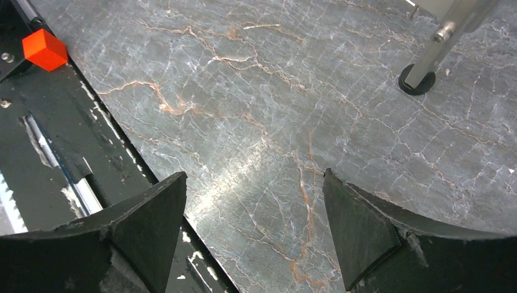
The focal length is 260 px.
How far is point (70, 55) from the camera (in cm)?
28.1
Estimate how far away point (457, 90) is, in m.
0.192
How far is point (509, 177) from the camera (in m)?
0.172
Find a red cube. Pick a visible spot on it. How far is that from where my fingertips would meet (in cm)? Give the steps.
Where the fingertips would meet: at (254, 177), depth ≈ 15.0 cm
Red cube: at (44, 50), depth ≈ 25.7 cm
Forward = object depth − fingertip depth = 25.7 − 15.0 = 10.7 cm
Right of the fingertips ≈ -20.8 cm
Down from the fingertips ≈ -11.2 cm
Total distance = √(forward² + right² + down²) = √(10.7² + (-20.8)² + (-11.2)²) = 25.9 cm
